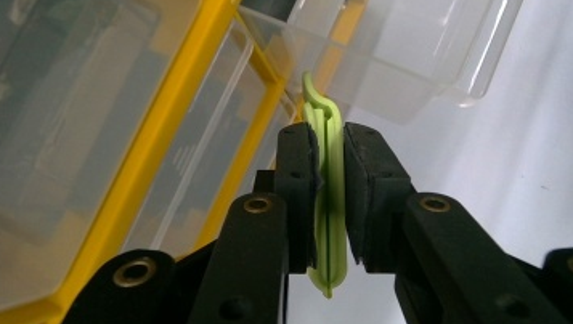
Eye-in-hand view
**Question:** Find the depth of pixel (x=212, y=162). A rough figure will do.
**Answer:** 8 inches, roughly.

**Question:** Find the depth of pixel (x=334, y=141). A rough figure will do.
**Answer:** 4 inches, roughly.

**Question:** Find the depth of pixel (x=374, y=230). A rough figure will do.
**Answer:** 3 inches, roughly.

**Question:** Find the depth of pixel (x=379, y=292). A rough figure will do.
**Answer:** 12 inches, roughly.

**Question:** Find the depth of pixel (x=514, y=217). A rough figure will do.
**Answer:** 11 inches, roughly.

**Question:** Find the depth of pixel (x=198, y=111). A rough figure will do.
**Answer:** 6 inches, roughly.

